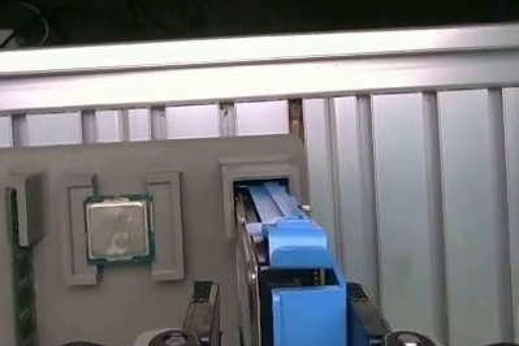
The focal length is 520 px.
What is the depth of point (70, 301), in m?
0.286
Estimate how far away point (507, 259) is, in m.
0.304
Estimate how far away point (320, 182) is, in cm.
30.0
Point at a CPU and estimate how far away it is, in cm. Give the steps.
Location: (117, 230)
Edges: (84, 230), (151, 228)
Span in pixels = √((151 - 84)² + (230 - 228)²) = 67 px
Physical span ≈ 3.5 cm
Depth = focal length · physical span / span in pixels = 520 · 3.5 / 67 = 27.2 cm
